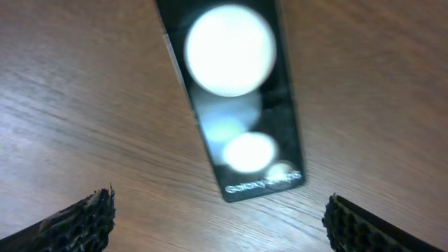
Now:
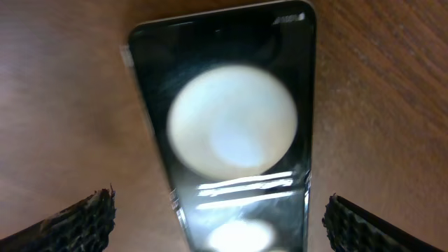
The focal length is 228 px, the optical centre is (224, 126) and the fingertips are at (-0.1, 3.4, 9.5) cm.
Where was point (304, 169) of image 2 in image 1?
[286, 83]
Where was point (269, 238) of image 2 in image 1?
[272, 151]
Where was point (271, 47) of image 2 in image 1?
out of view
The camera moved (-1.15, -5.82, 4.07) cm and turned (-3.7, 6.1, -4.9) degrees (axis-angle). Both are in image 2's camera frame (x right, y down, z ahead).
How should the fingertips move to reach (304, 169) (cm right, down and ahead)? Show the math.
Same point in image 1: (286, 83)
Lens distortion: small
Without the rotation = (286, 83) rotated by (3.7, -6.1, 4.9) degrees = (265, 73)
Disparity in y = 73 - 169 = -96 px
Pixels from centre = 73 - 126 = -53 px
Depth = (focal length * move down - pixels from centre * move ahead) / disparity = (228 * (-5.82) - (-53) * 4.07) / (-96) = (-1326.96 - (-215.71)) / (-96) = -1111.25 / (-96) = 11.6 cm
Right of the camera = (x - centre x) * depth / focal length = (304 - 224) * 11.6 / 228 = 4.1 cm
Down from the camera = (y - centre y) * depth / focal length = (169 - 126) * 11.6 / 228 = 2.2 cm
From the fingertips = (right, down, depth) - fingertips = (4.1, 2.2, 11.6) - (-0.1, 3.4, 9.5) = (4.2, -1.2, 2.1) cm
Between the fingers? no
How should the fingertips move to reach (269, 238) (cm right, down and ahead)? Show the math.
Same point in image 1: (272, 151)
Lens distortion: small
Without the rotation = (272, 151) rotated by (3.7, -6.1, 4.9) degrees = (245, 139)
Disparity in y = 139 - 238 = -99 px
Pixels from centre = 139 - 126 = 13 px
Depth = (focal length * move down - pixels from centre * move ahead) / disparity = (228 * (-5.82) - 13 * 4.07) / (-99) = (-1326.96 - 52.91) / (-99) = -1379.87 / (-99) = 13.9 cm
Right of the camera = (x - centre x) * depth / focal length = (269 - 224) * 13.9 / 228 = 2.7 cm
Down from the camera = (y - centre y) * depth / focal length = (238 - 126) * 13.9 / 228 = 6.8 cm
From the fingertips = (right, down, depth) - fingertips = (2.7, 6.8, 13.9) - (-0.1, 3.4, 9.5) = (2.8, 3.4, 4.4) cm
Between the fingers? no
